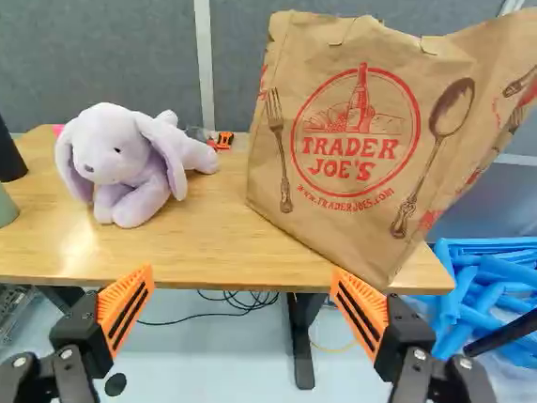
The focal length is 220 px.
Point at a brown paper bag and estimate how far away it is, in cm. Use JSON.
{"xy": [349, 131], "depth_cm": 33.8}
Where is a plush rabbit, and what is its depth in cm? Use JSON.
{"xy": [128, 162], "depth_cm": 35.2}
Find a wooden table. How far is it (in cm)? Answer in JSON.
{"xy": [199, 261], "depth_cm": 36.6}
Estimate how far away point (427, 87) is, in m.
0.267
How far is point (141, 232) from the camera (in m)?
0.406
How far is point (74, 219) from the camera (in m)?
0.423
